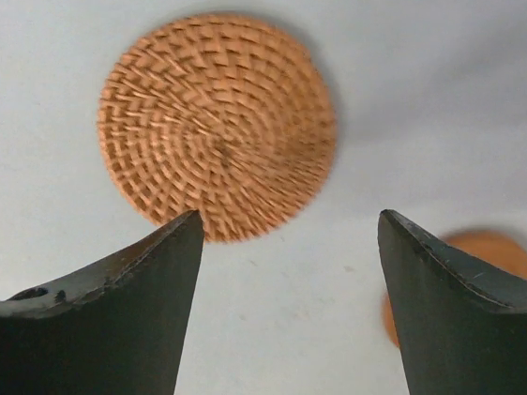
Prompt: Let's figure out how wide the round woven rattan coaster @ (217, 113) is.
Response: about 99 millimetres

